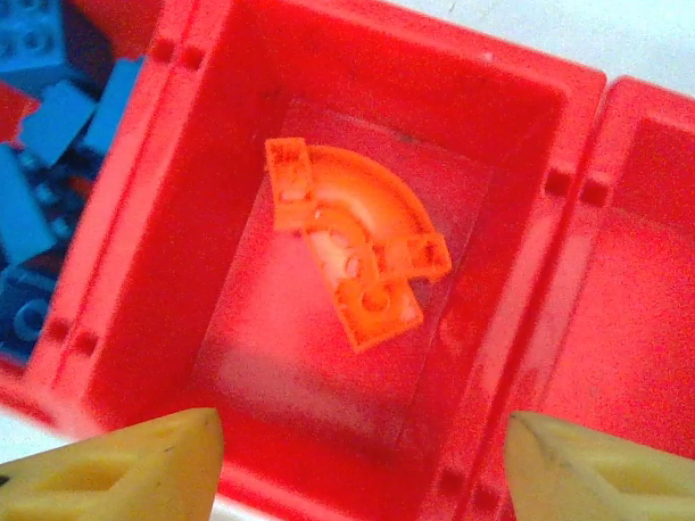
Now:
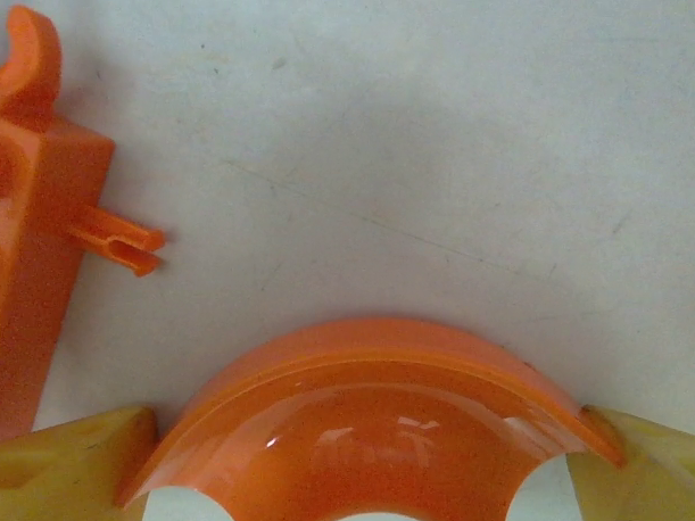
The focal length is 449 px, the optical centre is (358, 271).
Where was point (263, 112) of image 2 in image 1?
out of view
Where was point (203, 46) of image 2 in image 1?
out of view
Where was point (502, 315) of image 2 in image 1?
out of view
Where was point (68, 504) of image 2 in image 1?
on the gripper
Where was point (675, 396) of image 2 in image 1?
out of view
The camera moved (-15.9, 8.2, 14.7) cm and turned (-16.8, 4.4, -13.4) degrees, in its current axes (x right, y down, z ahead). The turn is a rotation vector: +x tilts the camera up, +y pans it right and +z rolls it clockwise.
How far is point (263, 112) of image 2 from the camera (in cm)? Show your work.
In image 1: out of view, so can't triangulate
Depth: about 7.8 cm
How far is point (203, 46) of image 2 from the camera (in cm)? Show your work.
In image 1: out of view, so can't triangulate
Depth: about 7.6 cm
